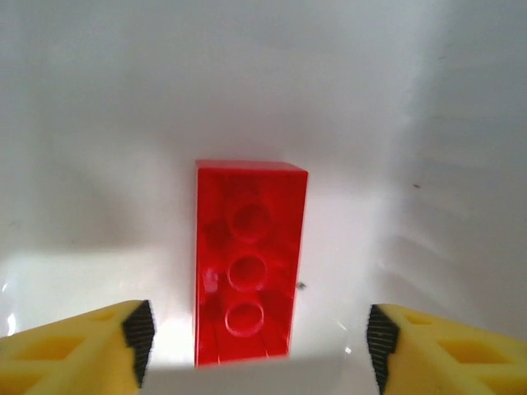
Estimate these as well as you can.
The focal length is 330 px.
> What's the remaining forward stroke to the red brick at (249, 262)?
roughly 1.0cm
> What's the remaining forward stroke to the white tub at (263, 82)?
roughly 4.4cm
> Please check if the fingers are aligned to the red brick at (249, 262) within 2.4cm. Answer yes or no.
yes
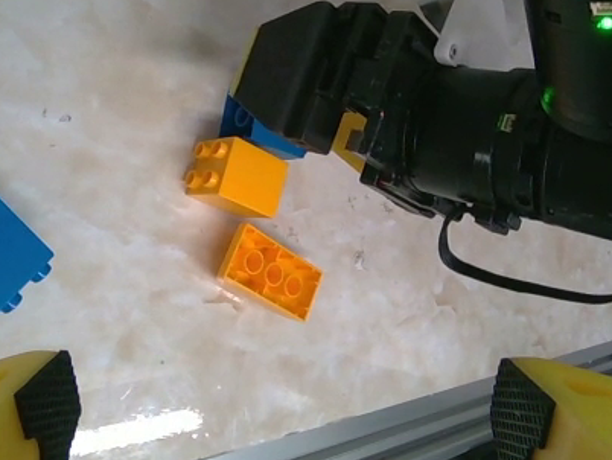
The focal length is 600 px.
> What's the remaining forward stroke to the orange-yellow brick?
roughly 20.1cm
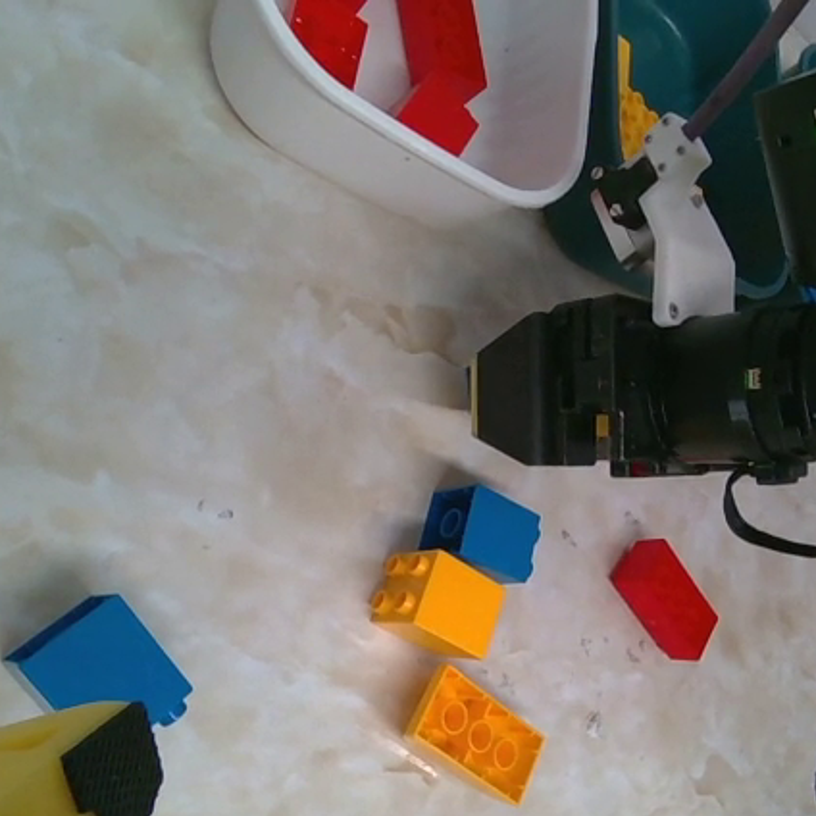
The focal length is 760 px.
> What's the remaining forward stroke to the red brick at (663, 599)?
roughly 26.0cm
